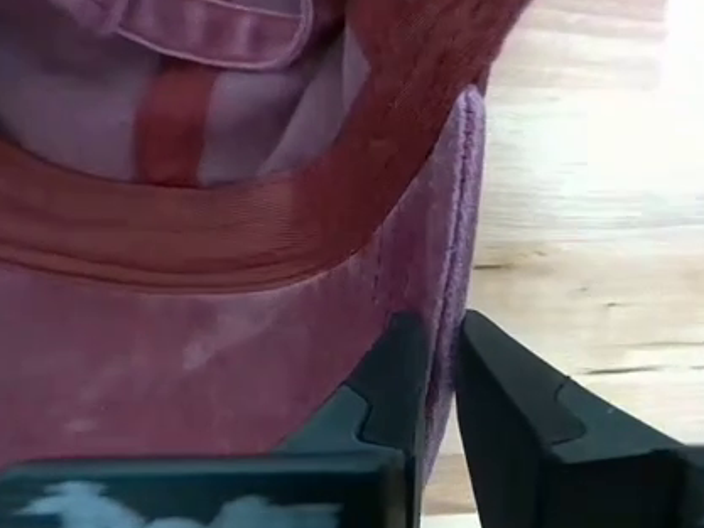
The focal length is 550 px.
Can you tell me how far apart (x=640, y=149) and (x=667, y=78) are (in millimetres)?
21

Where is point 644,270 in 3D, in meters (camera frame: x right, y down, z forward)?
(0.091, 0.002, 0.164)

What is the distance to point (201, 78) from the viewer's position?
0.139 meters

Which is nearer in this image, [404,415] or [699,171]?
[404,415]

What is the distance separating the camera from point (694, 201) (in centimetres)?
15.9

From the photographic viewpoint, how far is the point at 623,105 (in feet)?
0.495

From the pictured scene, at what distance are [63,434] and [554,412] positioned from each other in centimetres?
14.5

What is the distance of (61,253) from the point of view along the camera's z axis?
0.151 metres

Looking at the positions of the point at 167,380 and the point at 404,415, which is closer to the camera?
the point at 404,415

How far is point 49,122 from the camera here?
0.144 meters

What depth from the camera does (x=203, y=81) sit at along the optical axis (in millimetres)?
139

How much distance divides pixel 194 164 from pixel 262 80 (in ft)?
0.093

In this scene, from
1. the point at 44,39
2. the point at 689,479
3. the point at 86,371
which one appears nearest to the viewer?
the point at 689,479

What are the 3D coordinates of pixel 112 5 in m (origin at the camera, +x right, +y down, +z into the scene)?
(-0.057, -0.062, 0.134)

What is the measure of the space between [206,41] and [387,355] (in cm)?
9.6

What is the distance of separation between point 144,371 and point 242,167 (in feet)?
0.210

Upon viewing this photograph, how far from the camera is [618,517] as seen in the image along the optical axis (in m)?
0.046

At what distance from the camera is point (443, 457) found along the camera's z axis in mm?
178

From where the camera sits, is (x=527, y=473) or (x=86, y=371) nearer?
(x=527, y=473)

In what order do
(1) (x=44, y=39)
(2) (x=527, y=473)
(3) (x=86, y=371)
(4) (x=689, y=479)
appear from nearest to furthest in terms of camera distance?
1. (4) (x=689, y=479)
2. (2) (x=527, y=473)
3. (1) (x=44, y=39)
4. (3) (x=86, y=371)

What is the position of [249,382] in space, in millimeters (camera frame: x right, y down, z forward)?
(-29, 34, 161)

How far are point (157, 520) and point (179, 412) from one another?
0.134 m

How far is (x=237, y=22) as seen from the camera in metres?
0.135
